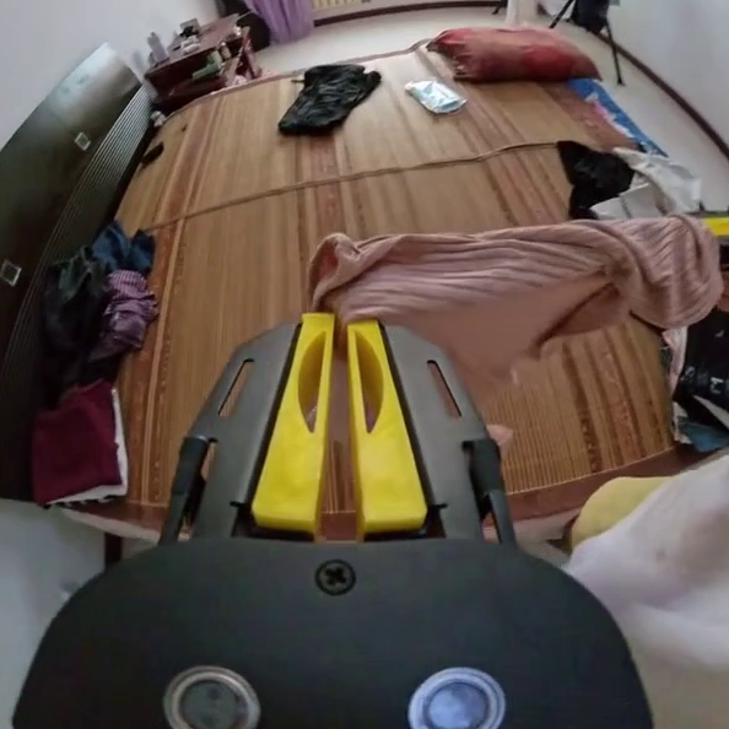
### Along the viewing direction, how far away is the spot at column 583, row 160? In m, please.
Approx. 1.06 m

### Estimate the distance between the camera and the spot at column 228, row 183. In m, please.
Approx. 1.33 m

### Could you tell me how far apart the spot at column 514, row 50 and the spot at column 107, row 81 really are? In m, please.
Approx. 2.43 m

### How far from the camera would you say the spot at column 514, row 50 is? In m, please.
Approx. 1.22 m

